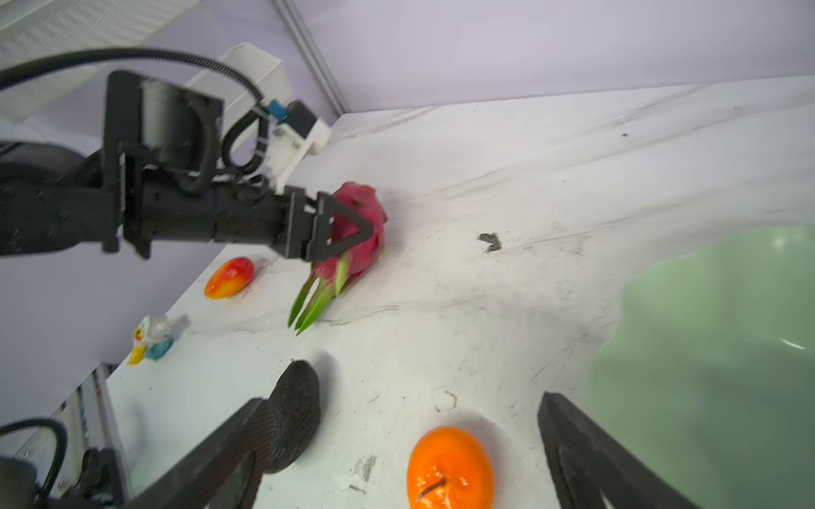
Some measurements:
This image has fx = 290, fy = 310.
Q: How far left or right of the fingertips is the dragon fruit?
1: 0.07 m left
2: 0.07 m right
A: 1
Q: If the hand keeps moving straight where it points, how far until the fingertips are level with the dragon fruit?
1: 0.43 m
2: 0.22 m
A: 2
